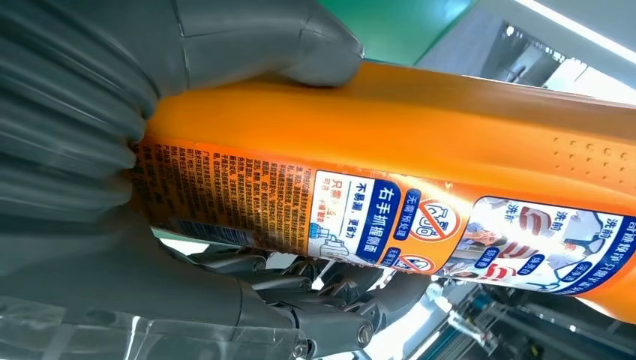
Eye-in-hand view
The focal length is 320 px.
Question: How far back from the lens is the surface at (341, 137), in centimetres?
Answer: 9.6

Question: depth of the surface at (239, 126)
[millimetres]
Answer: 97

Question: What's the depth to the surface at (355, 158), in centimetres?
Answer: 9.6

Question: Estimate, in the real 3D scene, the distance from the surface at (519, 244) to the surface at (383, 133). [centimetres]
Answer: 5.9

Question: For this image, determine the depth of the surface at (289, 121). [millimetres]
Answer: 97

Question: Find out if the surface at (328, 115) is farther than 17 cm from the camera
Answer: no

